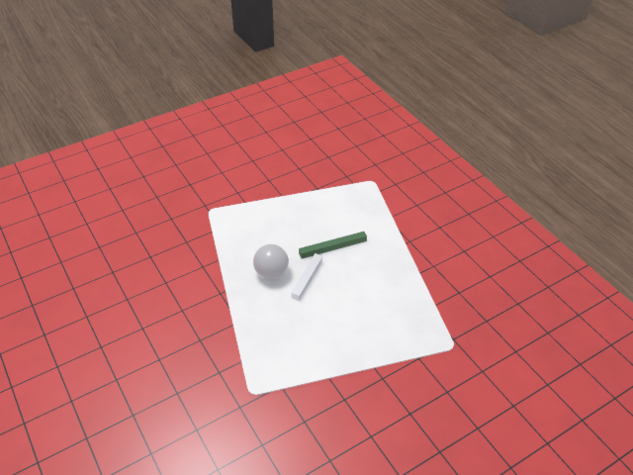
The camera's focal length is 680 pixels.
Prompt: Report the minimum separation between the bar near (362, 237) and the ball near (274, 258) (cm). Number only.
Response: 2.3

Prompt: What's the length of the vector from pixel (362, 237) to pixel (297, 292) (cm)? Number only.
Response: 12.1

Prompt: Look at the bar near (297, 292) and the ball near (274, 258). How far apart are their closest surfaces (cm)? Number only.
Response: 1.9

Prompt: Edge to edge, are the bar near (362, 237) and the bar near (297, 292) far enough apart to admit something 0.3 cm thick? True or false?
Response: True.

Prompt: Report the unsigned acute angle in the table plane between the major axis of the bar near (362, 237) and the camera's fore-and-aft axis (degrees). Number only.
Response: 69

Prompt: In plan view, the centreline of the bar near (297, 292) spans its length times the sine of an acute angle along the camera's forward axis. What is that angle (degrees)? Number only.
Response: 66

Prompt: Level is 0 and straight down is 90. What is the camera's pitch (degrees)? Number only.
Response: 47

